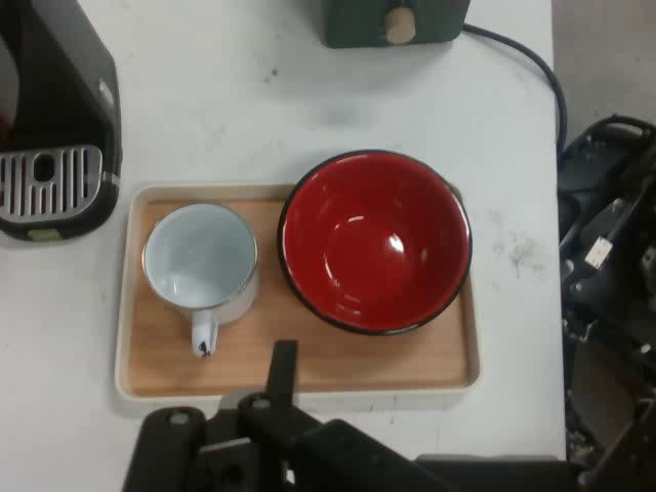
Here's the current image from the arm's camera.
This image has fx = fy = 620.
Which is the far one, the surface at x=31, y=433 or the surface at x=265, y=84?
Answer:
The surface at x=265, y=84 lies farther out.
Could you estimate how far the surface at x=150, y=283 is from the camera (cm)?
Answer:
Approximately 45.8 centimeters.
Say the depth of the surface at x=183, y=294. (Unit: cm)
Answer:
Depth: 49.0 centimeters.
Please tell me the depth of the surface at x=620, y=56 as seen from the camera. (Unit: cm)
Answer:
Its depth is about 132.0 centimeters.
What's the depth of the surface at x=384, y=222 in this frame (cm)?
Answer:
It's roughly 55.8 centimeters from the lens.
